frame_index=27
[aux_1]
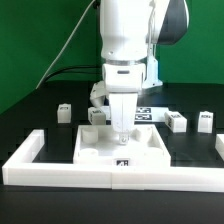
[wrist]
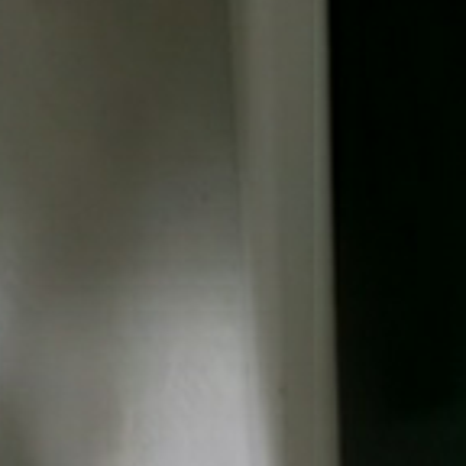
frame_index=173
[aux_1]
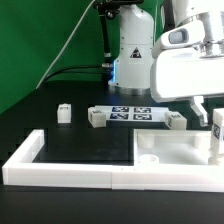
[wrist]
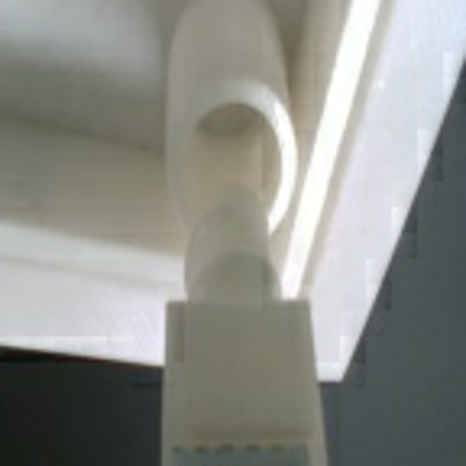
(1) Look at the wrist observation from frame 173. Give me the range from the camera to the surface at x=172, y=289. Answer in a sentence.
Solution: The surface at x=172, y=289 sits about 146 millimetres away.
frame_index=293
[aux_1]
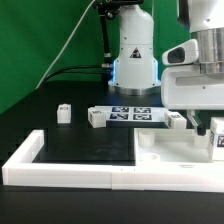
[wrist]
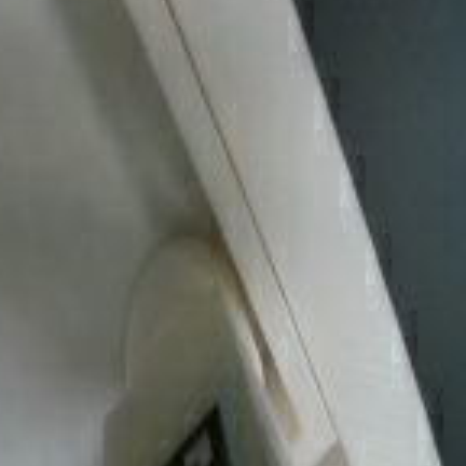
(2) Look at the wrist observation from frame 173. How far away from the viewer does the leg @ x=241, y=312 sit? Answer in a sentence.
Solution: That's 86 millimetres.
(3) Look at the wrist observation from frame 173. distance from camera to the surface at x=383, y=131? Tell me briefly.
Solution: Approximately 129 millimetres.
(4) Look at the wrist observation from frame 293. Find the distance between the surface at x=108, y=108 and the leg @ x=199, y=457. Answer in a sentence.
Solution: It comes to 63 millimetres.
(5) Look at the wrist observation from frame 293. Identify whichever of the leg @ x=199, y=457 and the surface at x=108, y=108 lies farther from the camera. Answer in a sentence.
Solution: The surface at x=108, y=108 is deeper.
